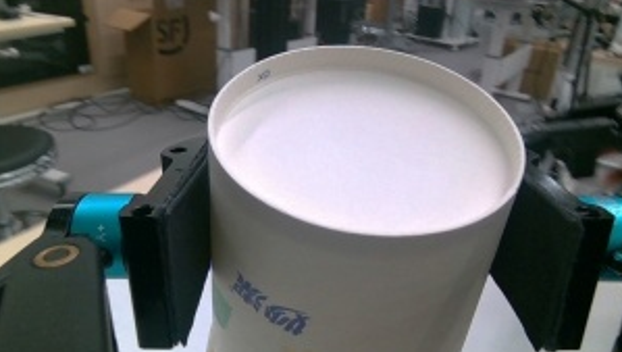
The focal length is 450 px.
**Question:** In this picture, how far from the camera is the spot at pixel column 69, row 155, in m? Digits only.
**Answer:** 1.98

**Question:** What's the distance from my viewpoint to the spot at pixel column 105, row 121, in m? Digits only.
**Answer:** 2.35

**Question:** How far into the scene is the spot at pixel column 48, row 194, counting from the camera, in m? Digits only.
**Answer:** 1.67

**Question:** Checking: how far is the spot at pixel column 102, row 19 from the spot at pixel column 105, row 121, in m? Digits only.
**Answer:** 0.72

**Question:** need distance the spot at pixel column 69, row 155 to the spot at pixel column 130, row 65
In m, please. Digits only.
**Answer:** 0.85

